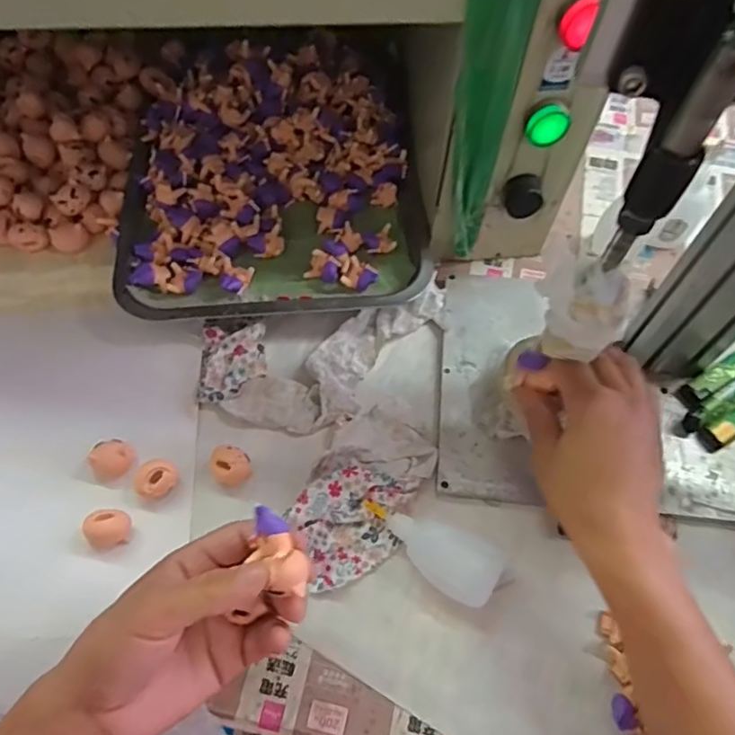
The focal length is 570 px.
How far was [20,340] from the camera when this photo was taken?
0.464 m

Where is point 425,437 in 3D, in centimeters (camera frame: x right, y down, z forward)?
(4.4, 5.4, 43.9)

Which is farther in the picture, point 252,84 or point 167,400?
point 252,84

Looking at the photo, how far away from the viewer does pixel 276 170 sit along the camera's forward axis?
53.6cm

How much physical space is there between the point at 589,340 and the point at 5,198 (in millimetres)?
482

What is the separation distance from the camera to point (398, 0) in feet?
1.118

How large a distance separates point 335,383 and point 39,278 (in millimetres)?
276

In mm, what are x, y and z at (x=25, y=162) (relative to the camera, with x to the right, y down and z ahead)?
(-301, -180, 510)

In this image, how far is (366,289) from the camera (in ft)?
1.607

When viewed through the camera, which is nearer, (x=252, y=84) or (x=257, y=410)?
(x=257, y=410)

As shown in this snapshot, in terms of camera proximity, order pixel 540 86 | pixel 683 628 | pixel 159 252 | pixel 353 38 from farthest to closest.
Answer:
pixel 353 38 > pixel 159 252 > pixel 540 86 > pixel 683 628

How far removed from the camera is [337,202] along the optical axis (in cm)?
52.2

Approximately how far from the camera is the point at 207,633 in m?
0.301

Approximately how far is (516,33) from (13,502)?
1.526ft

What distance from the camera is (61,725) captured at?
0.843 ft

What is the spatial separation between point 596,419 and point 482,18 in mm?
240

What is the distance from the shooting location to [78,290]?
19.11 inches

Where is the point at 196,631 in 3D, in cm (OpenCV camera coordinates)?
(-9.4, 14.4, 30.0)

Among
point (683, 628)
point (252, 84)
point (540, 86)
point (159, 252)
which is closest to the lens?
point (683, 628)

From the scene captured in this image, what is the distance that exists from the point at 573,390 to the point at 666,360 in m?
0.152

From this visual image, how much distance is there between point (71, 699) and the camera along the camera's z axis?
259 millimetres

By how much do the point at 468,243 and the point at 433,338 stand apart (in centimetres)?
9.1

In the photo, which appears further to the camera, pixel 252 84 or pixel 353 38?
pixel 353 38
